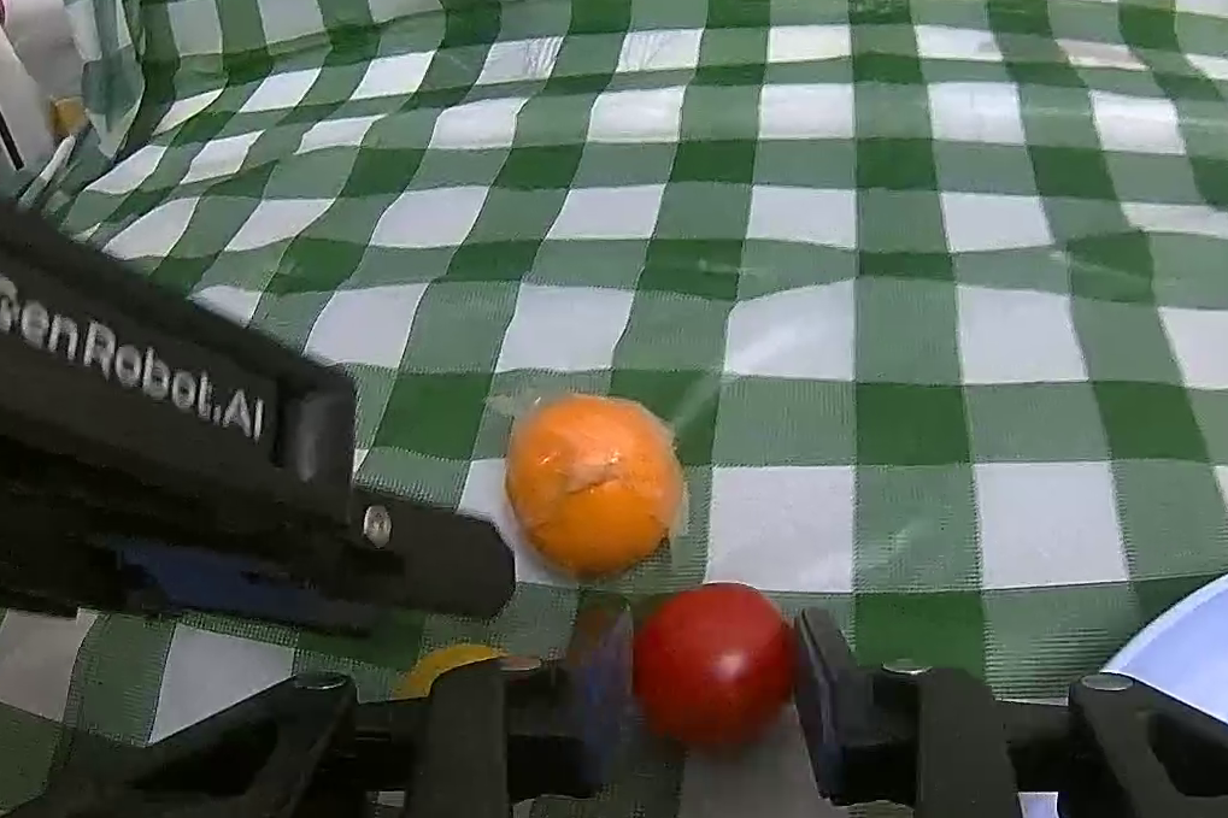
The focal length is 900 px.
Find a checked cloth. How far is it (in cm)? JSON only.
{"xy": [1093, 87], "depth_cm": 30.5}
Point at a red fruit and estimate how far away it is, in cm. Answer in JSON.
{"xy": [711, 652], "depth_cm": 13.3}
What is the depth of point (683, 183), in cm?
28.7
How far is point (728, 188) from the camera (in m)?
0.284
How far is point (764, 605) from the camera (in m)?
0.142
